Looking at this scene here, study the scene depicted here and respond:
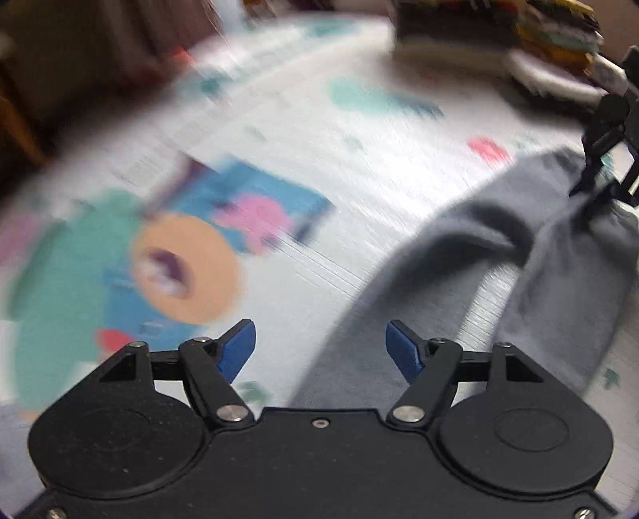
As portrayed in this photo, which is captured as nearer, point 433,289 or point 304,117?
point 433,289

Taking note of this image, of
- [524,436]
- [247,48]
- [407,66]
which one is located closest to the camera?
[524,436]

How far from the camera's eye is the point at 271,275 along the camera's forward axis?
264 mm

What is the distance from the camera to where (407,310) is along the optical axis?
23.1 centimetres

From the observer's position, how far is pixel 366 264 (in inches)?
10.21

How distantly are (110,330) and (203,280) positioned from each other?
122 millimetres

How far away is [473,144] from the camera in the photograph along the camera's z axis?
34.7cm

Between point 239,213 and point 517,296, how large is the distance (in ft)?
0.957

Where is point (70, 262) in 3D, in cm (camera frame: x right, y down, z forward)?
(-35.5, 0.5, 31.3)

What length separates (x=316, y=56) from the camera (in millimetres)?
603

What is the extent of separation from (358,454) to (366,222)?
251mm

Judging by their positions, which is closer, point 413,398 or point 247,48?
point 413,398

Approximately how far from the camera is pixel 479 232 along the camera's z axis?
0.250m

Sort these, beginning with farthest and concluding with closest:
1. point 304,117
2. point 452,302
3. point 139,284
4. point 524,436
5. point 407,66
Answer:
1. point 407,66
2. point 304,117
3. point 139,284
4. point 452,302
5. point 524,436

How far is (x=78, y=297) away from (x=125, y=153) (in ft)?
1.036

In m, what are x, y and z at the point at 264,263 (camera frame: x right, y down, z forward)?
(-0.051, 0.004, 0.273)

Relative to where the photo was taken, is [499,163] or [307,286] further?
[499,163]

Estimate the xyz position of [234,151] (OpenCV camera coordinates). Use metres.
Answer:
(-0.120, -0.150, 0.386)

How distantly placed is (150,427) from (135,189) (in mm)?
427

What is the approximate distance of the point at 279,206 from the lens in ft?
1.023

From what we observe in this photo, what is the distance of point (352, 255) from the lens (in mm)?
267

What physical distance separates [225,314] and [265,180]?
17.0 centimetres

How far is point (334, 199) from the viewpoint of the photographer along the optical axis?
30.9cm
